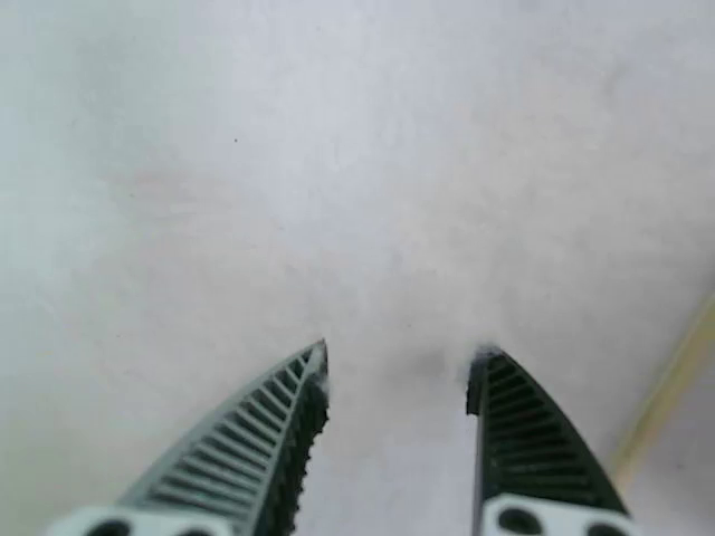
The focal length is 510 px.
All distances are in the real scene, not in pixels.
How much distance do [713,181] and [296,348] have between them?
11.0 centimetres

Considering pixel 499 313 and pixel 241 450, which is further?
pixel 499 313

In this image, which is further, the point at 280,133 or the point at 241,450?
the point at 280,133

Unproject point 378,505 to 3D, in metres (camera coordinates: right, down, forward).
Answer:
(0.008, 0.064, 0.134)

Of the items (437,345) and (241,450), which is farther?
(437,345)

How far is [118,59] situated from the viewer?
0.137 m

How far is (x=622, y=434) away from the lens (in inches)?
4.97

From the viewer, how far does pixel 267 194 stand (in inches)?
5.20

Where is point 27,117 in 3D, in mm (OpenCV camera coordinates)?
(-88, -40, 141)

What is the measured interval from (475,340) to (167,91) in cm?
10.4

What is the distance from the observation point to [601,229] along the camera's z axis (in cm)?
12.4

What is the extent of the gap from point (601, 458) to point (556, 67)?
0.318 feet

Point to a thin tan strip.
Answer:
[670, 384]

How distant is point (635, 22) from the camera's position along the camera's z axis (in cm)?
12.2

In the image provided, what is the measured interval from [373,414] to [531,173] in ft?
0.240

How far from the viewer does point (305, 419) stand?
4.32 inches

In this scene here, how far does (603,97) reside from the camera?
0.123 meters

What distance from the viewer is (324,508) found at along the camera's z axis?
0.135 metres
